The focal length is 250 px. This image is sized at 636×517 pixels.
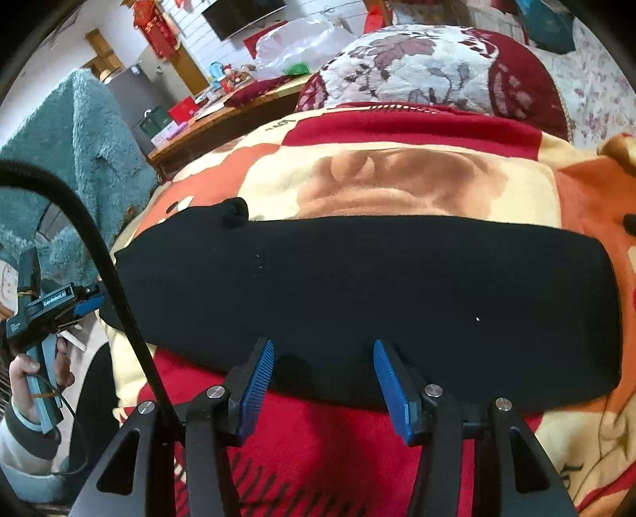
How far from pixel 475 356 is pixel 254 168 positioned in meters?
0.274

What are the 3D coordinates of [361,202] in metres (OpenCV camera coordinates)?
(0.033, -0.064, 0.189)

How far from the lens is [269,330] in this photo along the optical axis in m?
0.144

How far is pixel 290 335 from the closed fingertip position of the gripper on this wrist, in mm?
21

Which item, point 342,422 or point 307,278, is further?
point 307,278

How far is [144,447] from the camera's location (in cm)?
4.5

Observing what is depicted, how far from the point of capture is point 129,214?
0.386m

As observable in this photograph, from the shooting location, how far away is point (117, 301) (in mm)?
51

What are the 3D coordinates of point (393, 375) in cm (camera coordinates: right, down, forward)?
(2.8, 3.5, 8.5)

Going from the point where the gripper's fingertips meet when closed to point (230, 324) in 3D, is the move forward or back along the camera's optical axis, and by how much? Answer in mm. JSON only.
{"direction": "forward", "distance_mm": 25}

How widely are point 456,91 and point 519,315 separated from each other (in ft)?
1.163

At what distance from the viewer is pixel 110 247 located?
370mm

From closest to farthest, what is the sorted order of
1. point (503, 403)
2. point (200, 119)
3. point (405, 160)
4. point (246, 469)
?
point (503, 403), point (246, 469), point (405, 160), point (200, 119)

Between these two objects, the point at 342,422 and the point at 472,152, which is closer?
the point at 342,422

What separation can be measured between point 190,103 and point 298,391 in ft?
6.234

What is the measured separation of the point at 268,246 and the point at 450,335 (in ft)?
0.421

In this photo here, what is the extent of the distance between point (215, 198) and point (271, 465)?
27.4cm

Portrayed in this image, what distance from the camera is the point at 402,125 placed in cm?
22.9

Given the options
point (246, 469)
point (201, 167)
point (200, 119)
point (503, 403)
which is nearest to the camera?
point (503, 403)

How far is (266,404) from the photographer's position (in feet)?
0.436

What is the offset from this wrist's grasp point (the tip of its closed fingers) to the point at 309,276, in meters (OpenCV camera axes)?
(-0.007, -0.039, 0.019)

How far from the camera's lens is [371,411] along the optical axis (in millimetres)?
113

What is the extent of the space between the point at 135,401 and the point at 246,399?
0.199 metres

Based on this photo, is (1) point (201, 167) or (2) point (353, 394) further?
(1) point (201, 167)

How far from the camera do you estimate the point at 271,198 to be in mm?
235

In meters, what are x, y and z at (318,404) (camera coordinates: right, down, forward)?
(-0.001, 0.068, 0.124)

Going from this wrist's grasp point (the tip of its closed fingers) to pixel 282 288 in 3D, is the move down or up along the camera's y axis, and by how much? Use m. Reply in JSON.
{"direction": "up", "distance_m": 0.032}
